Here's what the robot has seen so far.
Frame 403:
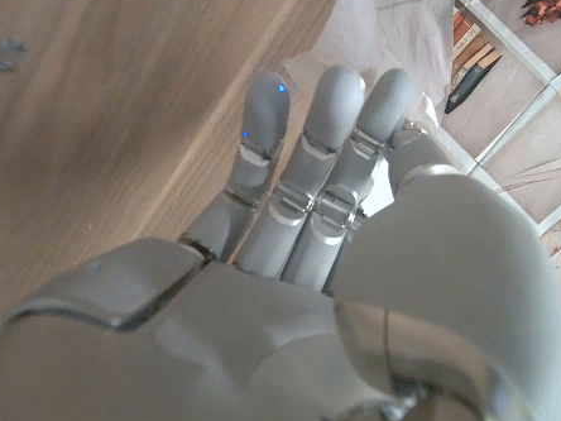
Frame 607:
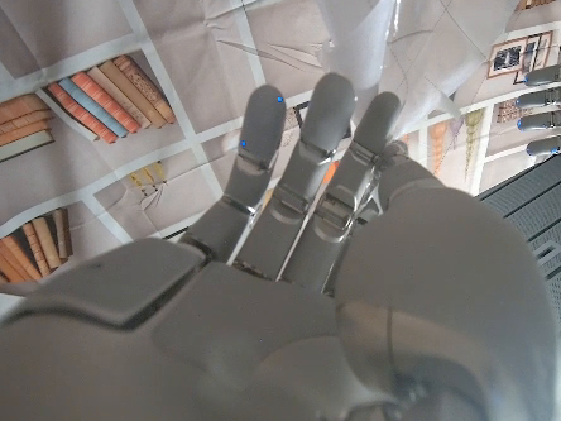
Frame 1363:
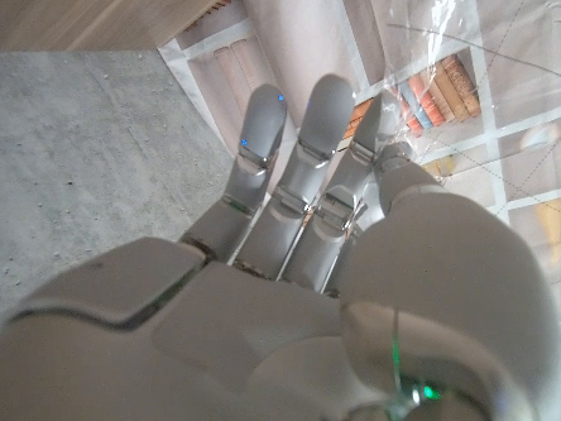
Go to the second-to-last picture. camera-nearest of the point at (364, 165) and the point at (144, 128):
The point at (364, 165)
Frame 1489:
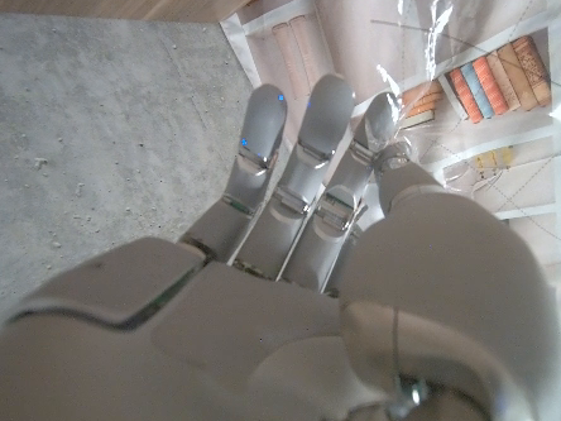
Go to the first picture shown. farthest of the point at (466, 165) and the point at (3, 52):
The point at (466, 165)
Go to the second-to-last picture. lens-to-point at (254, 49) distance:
0.560 meters
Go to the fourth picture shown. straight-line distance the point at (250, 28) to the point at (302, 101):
0.166 meters
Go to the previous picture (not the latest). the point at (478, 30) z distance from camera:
0.401 meters
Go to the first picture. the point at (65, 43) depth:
0.137 meters
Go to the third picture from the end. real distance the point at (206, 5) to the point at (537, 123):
0.481 meters
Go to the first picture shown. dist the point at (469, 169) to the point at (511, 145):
0.075 meters
